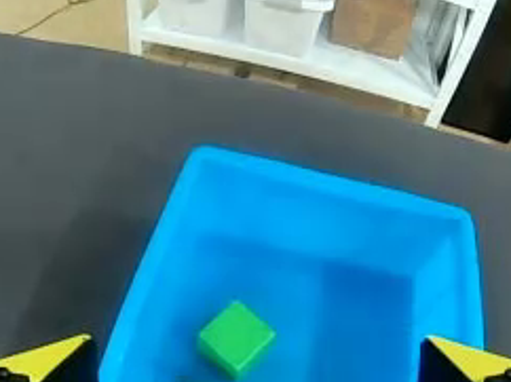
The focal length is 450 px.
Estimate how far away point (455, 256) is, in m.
0.239
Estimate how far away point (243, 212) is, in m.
0.270
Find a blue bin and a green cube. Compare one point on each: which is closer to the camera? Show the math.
Blue bin: pixel (355, 271), depth ≈ 29.0 cm
Green cube: pixel (233, 340), depth ≈ 22.8 cm
Comparison: 22.8 < 29.0
Answer: green cube
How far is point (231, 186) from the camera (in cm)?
25.6
